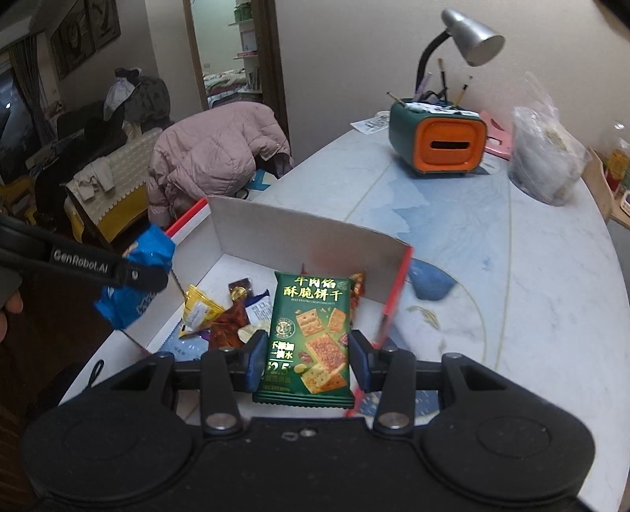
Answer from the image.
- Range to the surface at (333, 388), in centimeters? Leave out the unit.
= 12.9
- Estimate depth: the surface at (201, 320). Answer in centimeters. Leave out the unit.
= 32.2
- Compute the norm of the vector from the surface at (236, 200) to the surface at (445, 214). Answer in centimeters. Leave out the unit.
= 36.4
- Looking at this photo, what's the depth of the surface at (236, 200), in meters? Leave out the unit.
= 0.361
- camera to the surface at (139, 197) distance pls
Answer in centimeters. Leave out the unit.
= 159.9
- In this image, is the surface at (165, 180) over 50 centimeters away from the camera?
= Yes
